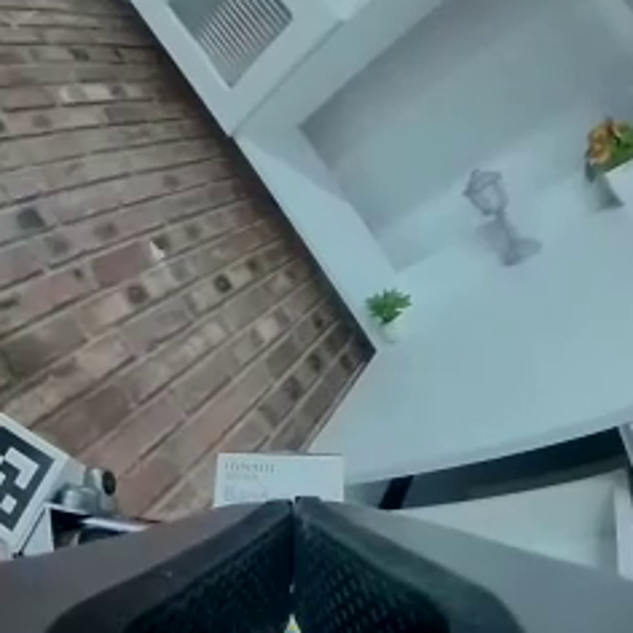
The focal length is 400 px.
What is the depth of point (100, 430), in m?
0.487
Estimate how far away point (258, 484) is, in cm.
25.3
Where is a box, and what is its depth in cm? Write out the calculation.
Pixel: (274, 478)
Opposite edges: (215, 480), (344, 480)
Size in the image = 344 - 215 = 129 px
True size ≈ 8.6 cm
Distance from the camera = focal length * true size / size in the image = 400 * 8.6 / 129 = 26.7 cm
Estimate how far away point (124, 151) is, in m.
0.707
